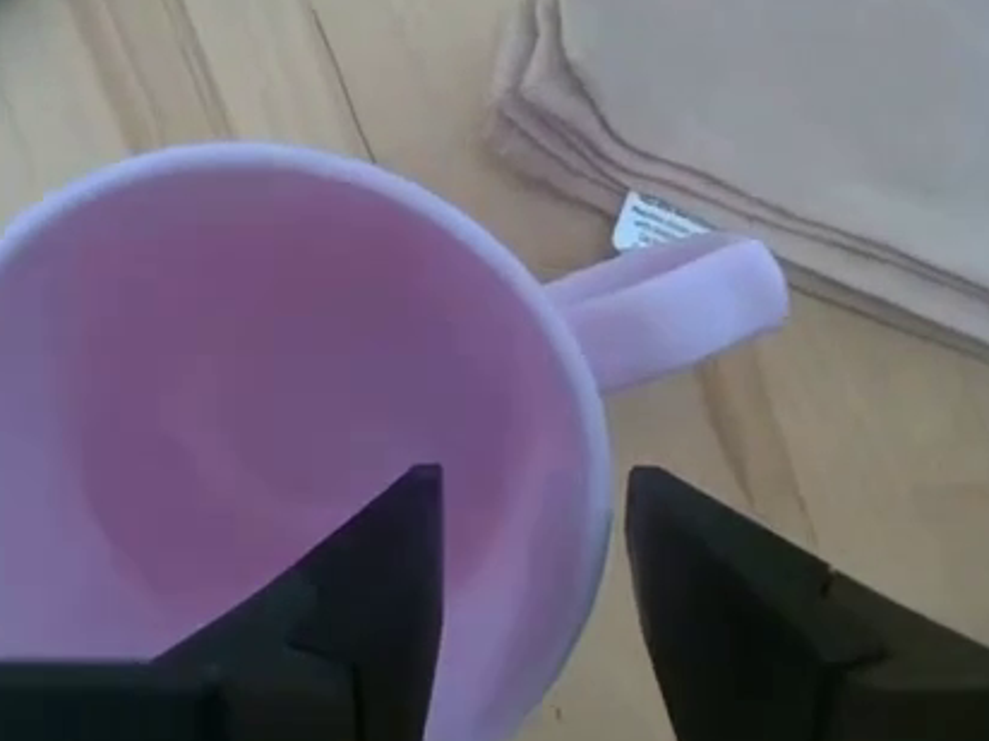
Query: Is the handle closest to the left or right edge of the photo? Answer in JSON.
Result: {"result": "right"}
Query: If the photo were cut vertically halfway between the handle and the lilac mug, would the lilac mug be on the left or right piece? Answer in JSON.
Result: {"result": "left"}
Query: If a marble started at the lilac mug and rolled straight toward the left edge of the photo, would it cross the photo's centre line? Answer in JSON.
Result: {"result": "no"}
